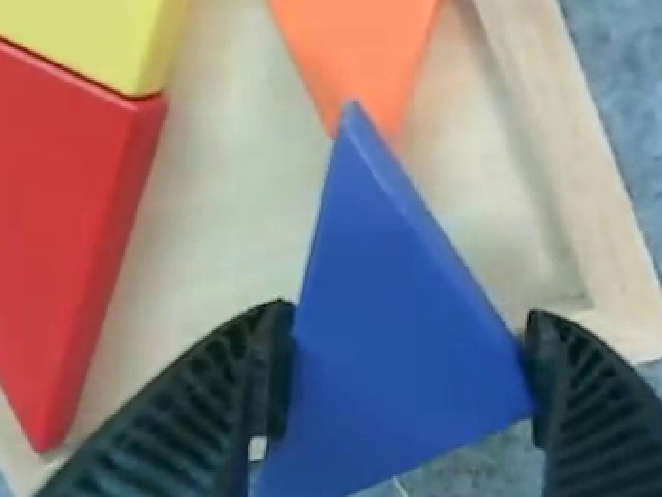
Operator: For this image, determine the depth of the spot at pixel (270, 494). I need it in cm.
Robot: It's roughly 13.1 centimeters from the lens.
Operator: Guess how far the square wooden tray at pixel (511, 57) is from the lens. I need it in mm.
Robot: 111 millimeters or so.
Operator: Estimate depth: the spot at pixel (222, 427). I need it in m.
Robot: Somewhere near 0.100 meters.
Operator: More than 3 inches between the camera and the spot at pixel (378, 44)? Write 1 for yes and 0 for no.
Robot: 1
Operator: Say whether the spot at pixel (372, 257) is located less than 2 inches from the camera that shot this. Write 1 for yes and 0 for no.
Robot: 0
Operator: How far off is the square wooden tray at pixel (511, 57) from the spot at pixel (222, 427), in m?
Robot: It's about 0.059 meters.
